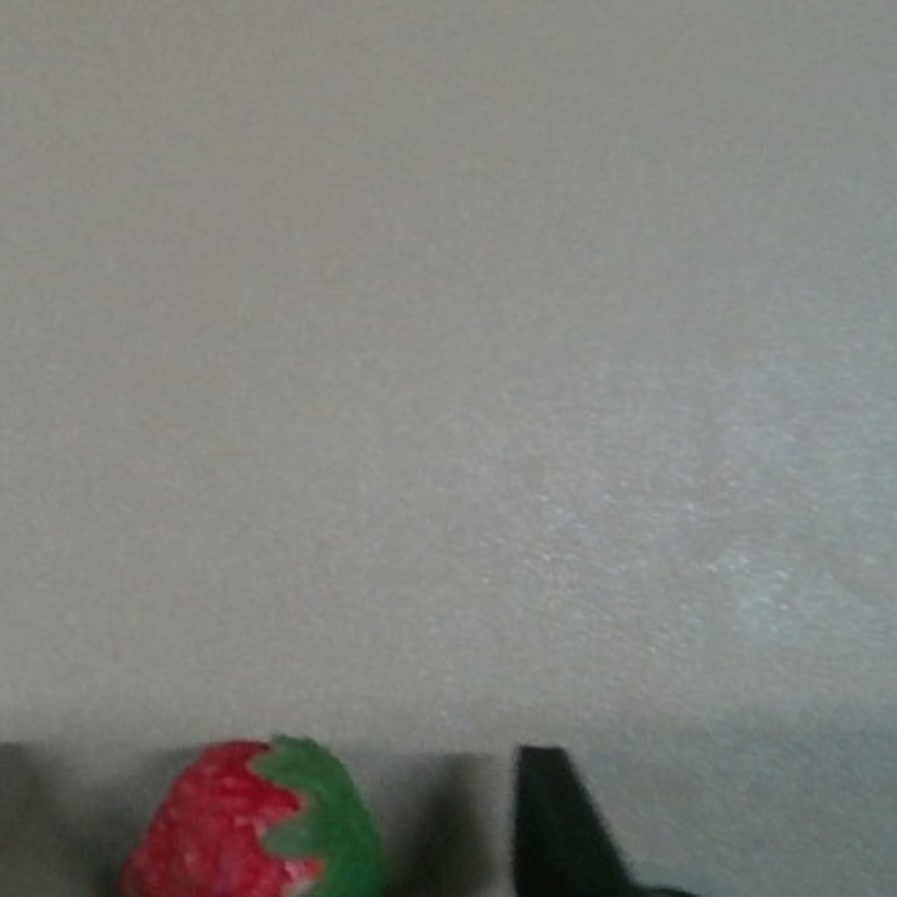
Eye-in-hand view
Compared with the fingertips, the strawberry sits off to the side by 0.004 m right.
